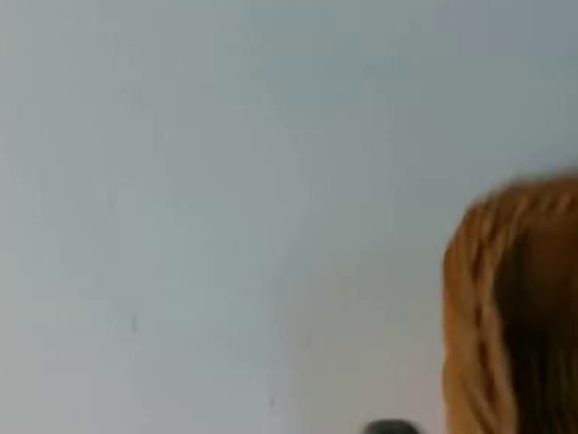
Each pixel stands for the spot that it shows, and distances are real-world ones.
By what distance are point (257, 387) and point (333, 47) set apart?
120 mm

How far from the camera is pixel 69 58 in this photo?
295 mm

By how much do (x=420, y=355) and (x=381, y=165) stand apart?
0.215 ft

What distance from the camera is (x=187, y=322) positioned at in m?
0.29

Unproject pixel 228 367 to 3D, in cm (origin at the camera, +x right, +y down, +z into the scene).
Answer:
(-1.9, 4.6, 28.7)

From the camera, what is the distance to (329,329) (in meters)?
0.30

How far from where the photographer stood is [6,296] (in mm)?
273

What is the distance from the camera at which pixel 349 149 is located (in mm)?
317

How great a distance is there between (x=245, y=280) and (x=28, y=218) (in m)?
0.07

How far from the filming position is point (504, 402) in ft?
0.80

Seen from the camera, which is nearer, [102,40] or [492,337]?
[492,337]

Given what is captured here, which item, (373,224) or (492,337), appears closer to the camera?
(492,337)

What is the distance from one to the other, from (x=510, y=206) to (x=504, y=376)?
1.88 inches

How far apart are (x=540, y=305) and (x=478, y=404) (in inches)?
2.64

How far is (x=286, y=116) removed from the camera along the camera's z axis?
31.3 centimetres

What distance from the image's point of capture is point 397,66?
1.089 feet

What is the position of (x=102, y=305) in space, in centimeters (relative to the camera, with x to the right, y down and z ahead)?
(-5.6, 2.7, 28.1)

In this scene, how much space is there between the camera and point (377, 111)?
0.33 metres

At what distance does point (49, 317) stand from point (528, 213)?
0.14m

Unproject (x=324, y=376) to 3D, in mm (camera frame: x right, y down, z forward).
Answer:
(11, 50, 294)
